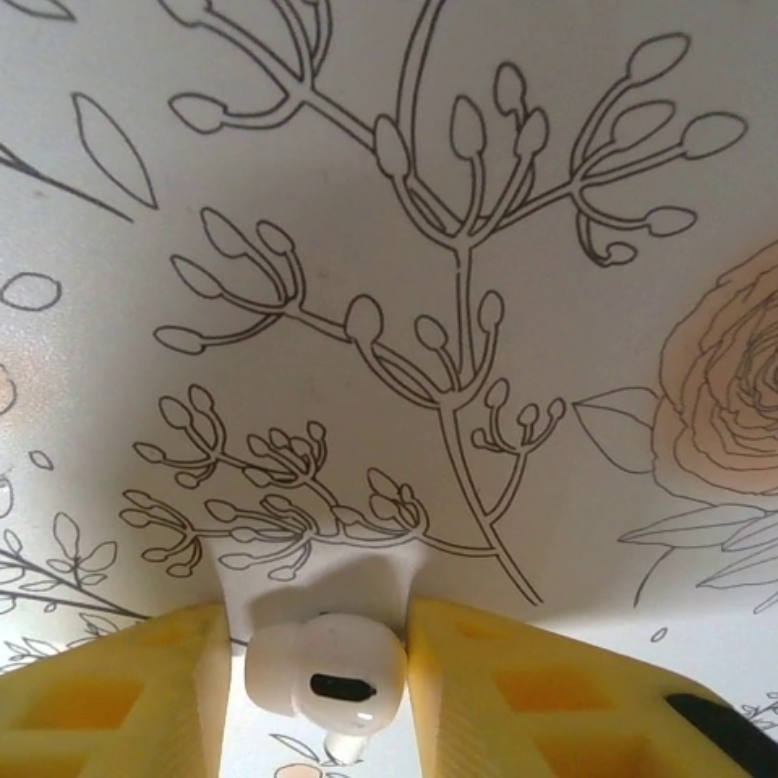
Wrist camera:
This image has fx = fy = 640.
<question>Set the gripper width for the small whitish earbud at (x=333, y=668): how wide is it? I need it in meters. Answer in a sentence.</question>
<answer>The real width of the small whitish earbud at (x=333, y=668) is roughly 0.021 meters.</answer>
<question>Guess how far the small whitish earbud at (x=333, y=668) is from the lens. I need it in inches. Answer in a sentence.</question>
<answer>From where the picture was taken, the small whitish earbud at (x=333, y=668) is about 3.4 inches away.</answer>
